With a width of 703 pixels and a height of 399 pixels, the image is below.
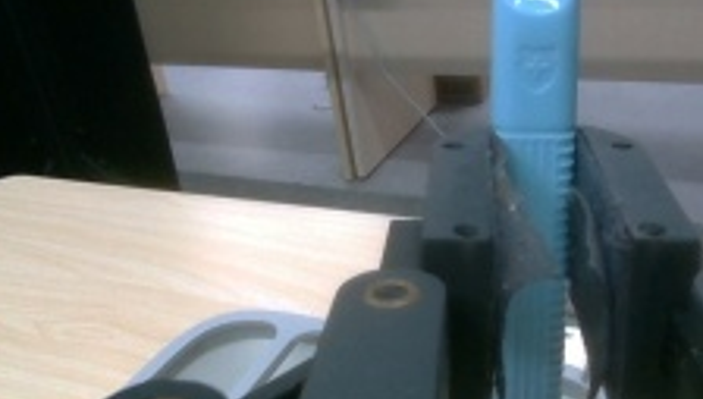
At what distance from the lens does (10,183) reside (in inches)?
26.43

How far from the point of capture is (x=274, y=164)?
7.066 feet

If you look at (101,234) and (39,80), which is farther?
(39,80)

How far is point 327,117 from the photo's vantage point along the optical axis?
2.412 metres

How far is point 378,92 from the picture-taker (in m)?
1.907

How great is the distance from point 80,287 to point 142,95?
1166mm

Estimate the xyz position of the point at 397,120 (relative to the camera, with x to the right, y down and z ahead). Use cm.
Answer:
(13.9, -23.3, 201.5)

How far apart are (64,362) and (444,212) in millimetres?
401

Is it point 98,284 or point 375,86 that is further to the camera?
point 375,86

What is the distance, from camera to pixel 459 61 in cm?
161.4

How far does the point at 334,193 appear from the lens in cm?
193.6

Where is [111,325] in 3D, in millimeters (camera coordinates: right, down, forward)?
(-142, 75, 454)

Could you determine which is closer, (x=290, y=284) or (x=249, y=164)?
(x=290, y=284)

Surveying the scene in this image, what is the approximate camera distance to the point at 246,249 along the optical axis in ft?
1.646

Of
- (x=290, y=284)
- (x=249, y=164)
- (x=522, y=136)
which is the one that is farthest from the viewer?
(x=249, y=164)

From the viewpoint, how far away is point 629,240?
7.1cm

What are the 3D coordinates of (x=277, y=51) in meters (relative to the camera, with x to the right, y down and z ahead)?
(-0.188, -0.392, 1.837)

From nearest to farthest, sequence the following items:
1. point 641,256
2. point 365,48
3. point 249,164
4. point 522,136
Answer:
1. point 641,256
2. point 522,136
3. point 365,48
4. point 249,164

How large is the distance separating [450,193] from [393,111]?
6.332ft

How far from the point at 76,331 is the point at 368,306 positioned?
426mm

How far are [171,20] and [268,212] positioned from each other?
1.536 m

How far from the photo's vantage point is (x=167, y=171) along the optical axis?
1.701 meters

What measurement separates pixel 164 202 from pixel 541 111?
0.526 meters
